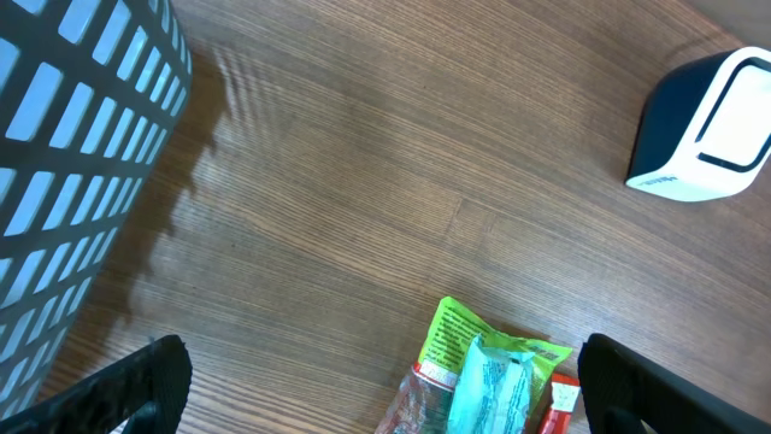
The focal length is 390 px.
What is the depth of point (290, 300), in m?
0.330
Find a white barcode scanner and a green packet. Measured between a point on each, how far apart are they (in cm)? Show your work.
White barcode scanner: at (702, 145), depth ≈ 32.3 cm
Green packet: at (455, 327), depth ≈ 33.5 cm
Gap across the image ≈ 25.6 cm
Depth gap = 33.5 - 32.3 = 1.2 cm
Total distance = sqrt(gap across the image^2 + depth gap^2) = sqrt(25.6^2 + 1.2^2) = 25.6 cm
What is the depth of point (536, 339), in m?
0.376
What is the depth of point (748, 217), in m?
0.423
